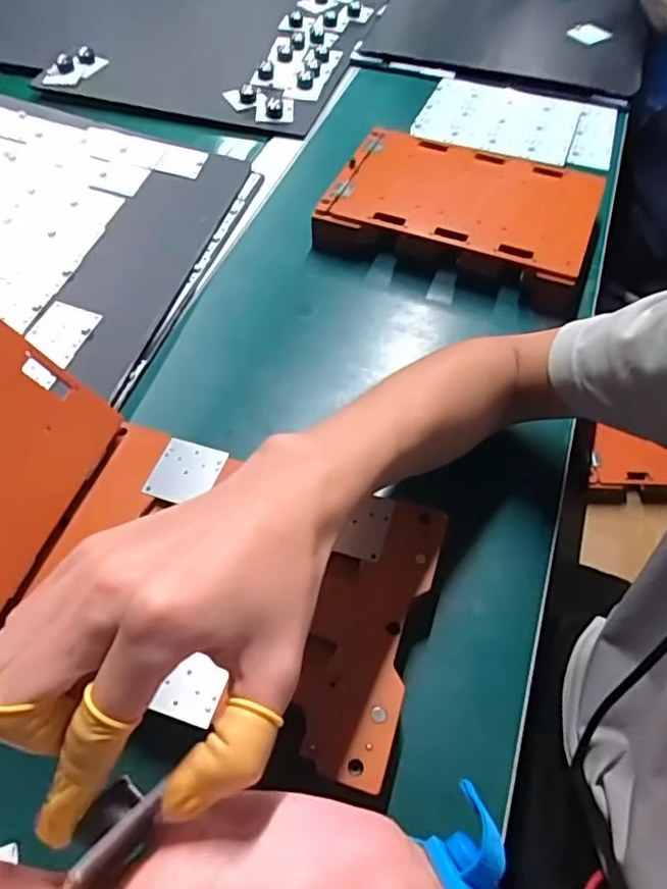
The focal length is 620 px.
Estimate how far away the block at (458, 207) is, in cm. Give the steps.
Endpoints: (333, 180), (591, 237)
Real size: about 26.7 cm
Size in the image = sqrt((591 - 333)^2 + (237 - 180)^2) = 264 px
Depth = focal length * real size / size in the image = 620 * 26.7 / 264 = 62.7 cm
